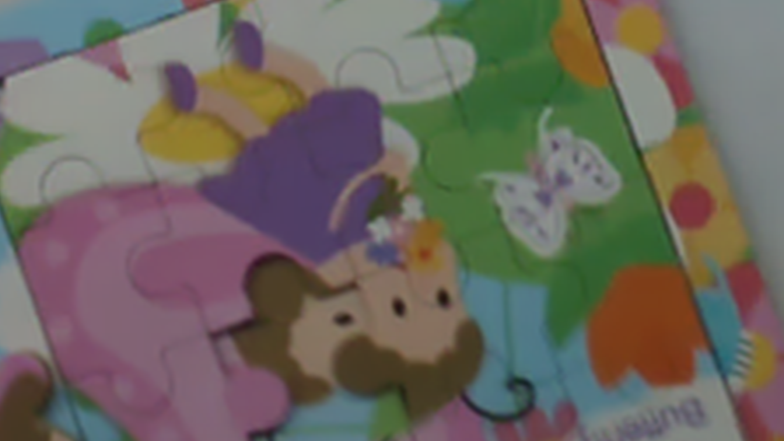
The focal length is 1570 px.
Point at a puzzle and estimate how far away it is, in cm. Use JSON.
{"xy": [337, 204], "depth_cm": 30.9}
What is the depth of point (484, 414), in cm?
30.7
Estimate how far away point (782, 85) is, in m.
0.31
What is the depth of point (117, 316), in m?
0.31
